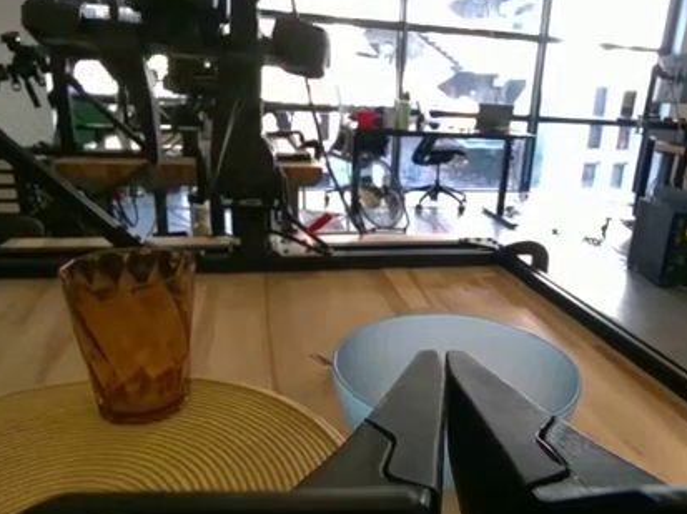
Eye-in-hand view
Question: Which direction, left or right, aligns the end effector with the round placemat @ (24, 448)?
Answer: The round placemat? left.

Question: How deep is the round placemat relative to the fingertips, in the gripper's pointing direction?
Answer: 8.1 inches along the approach axis.

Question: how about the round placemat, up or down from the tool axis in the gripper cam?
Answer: That's a move down.

